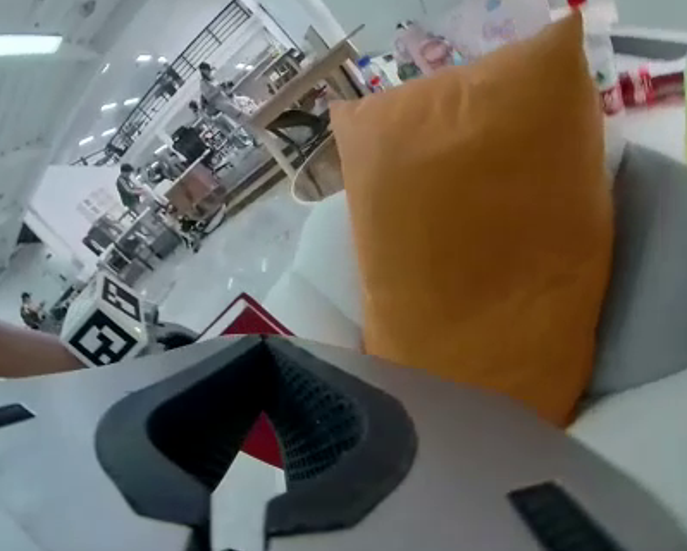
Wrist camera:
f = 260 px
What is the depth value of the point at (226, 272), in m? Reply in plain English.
The camera sees the point at (226, 272) at a depth of 1.978m.

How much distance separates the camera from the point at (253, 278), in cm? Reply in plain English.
In this image, the depth of the point at (253, 278) is roughly 171.9cm.

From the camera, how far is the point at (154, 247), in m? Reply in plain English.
The depth of the point at (154, 247) is 3.521m.

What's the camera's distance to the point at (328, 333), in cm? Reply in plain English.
In camera coordinates, the point at (328, 333) has a depth of 58.5cm.

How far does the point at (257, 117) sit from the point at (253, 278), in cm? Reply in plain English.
The distance of the point at (253, 278) from the point at (257, 117) is about 107.6cm.

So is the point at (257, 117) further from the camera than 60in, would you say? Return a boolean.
false

